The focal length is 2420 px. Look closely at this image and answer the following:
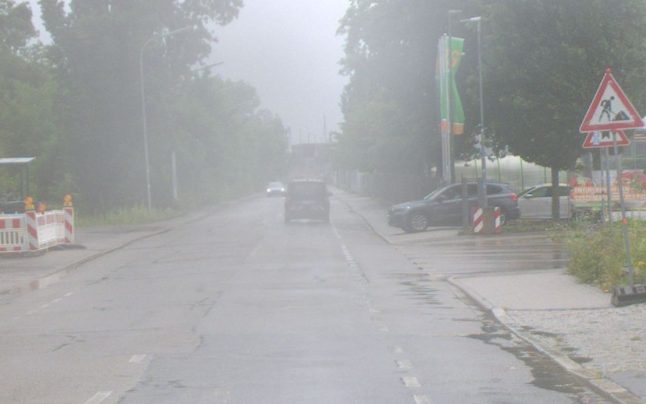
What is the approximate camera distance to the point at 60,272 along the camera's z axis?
64.5 metres

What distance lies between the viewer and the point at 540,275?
141 ft

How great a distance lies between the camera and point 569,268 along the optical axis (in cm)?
4291

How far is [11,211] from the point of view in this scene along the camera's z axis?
7125 centimetres

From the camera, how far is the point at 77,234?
68607 millimetres

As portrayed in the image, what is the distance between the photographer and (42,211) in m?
71.3

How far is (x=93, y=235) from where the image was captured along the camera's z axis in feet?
232

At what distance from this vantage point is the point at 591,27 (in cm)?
7151

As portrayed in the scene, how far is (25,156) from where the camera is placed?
64.5 meters
